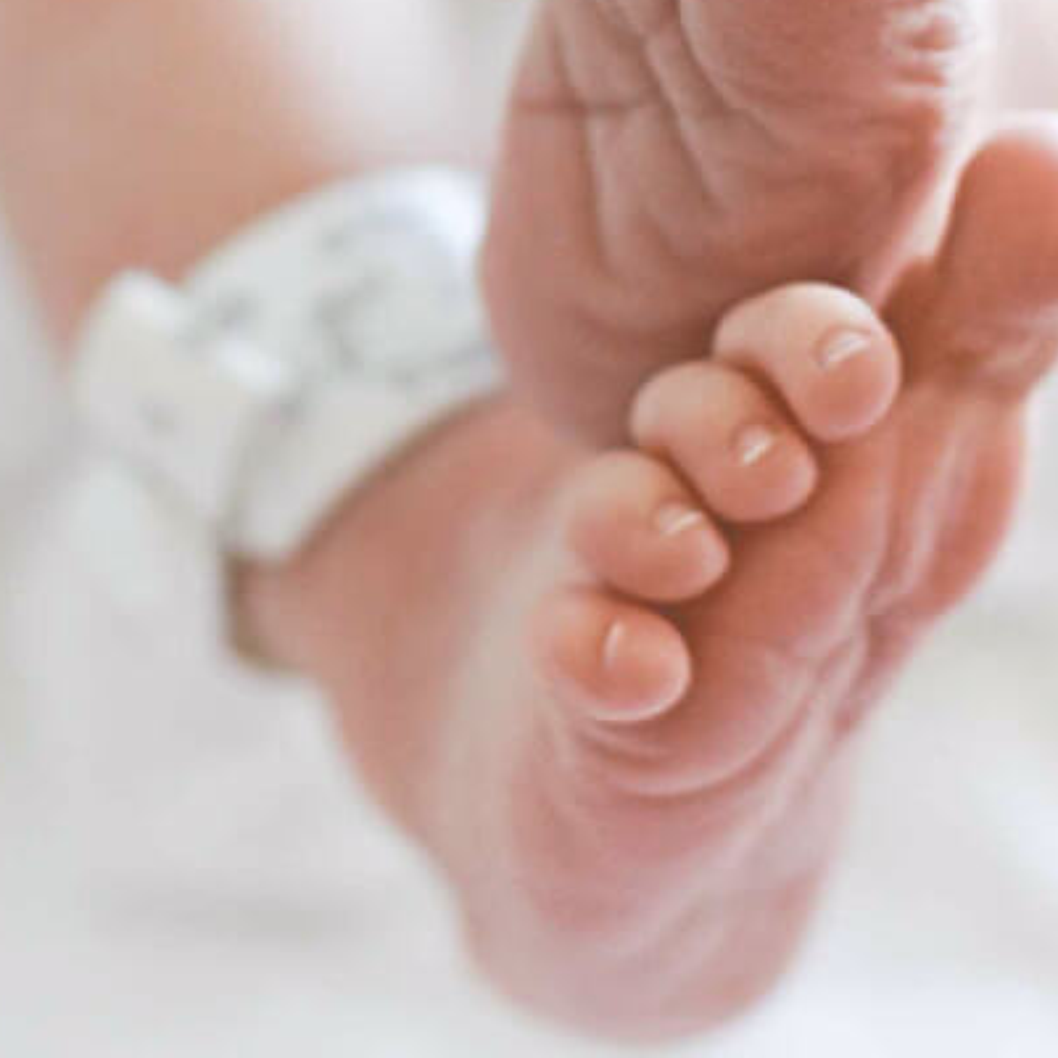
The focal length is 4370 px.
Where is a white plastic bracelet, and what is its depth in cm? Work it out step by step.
Pixel: (294, 354)
Edge pixels: (125, 465), (484, 222)
Span in the image = √((484 − 125)² + (465 − 222)²) = 434 px
True span ≈ 3.2 cm
Depth = focal length × true span / span in the image = 4370 × 3.2 / 434 = 32.2 cm
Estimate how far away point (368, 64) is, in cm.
33.0
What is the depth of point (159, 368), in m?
0.324
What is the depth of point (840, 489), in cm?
26.2
